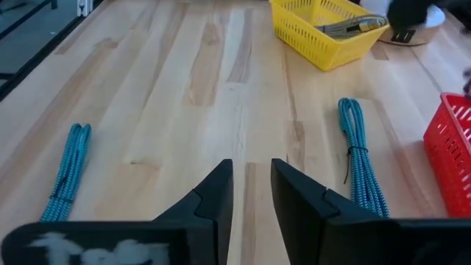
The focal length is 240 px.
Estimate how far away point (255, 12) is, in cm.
47.5
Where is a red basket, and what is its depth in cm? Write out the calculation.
Pixel: (447, 136)
Edges: (447, 93), (447, 210)
Apparent size = 210 - 93 = 117 px
Real size ~ 11.7 cm
Depth = focal length * real size / apparent size = 240 * 11.7 / 117 = 24.0 cm
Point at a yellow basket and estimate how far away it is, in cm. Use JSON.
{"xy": [295, 21], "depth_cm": 35.1}
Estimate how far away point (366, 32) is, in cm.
32.7
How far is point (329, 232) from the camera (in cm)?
6.1
